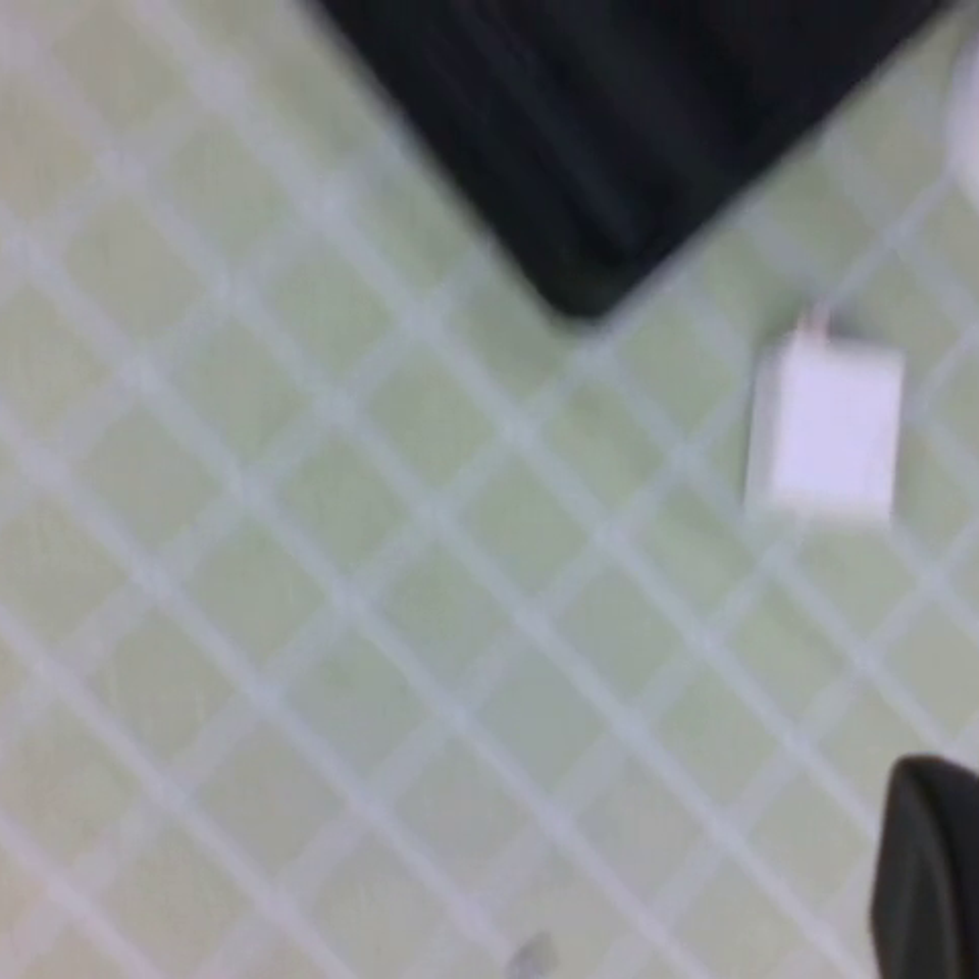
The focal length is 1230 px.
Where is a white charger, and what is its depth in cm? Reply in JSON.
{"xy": [827, 433], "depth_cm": 42.4}
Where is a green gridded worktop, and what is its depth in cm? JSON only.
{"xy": [243, 610], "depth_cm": 39.7}
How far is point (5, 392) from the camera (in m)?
0.39
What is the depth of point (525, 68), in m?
0.40
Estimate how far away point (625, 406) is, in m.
0.44
